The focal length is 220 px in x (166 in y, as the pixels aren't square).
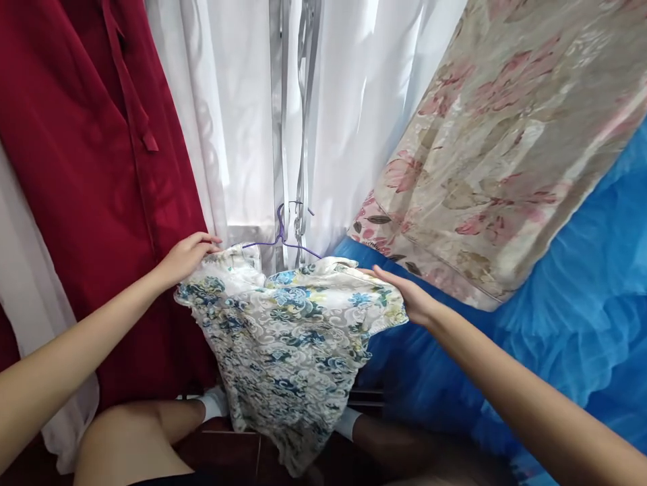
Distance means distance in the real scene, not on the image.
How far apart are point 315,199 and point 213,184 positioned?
29.4 centimetres

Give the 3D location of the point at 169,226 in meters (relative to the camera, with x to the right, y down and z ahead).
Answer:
(-0.334, -0.048, 0.419)

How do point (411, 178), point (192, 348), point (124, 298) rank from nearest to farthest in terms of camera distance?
1. point (124, 298)
2. point (411, 178)
3. point (192, 348)

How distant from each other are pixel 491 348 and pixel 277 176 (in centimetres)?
47.2

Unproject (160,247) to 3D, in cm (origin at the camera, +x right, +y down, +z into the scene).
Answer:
(-34.8, 1.2, 40.9)

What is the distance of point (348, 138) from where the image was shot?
0.580 metres

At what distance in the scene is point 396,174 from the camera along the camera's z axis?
54.7cm

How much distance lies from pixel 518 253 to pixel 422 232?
0.466 ft

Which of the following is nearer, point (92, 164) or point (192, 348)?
point (92, 164)

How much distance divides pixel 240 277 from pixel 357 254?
0.336m

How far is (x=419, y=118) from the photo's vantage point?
504 mm

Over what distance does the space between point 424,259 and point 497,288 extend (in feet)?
0.392

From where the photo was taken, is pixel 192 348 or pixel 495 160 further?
pixel 192 348

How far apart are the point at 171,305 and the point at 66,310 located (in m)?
0.213

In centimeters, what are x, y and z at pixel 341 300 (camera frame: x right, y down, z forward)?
(2.6, 12.3, 35.8)

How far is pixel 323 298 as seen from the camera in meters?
0.356

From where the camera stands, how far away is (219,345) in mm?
452

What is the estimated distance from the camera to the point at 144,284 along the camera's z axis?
0.248m

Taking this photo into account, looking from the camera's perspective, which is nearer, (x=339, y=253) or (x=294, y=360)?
(x=294, y=360)

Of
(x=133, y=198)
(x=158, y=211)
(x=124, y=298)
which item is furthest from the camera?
(x=158, y=211)

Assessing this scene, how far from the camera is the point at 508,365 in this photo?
295 mm

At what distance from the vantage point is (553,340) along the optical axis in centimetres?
34.1

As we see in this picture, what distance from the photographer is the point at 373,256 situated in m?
0.594
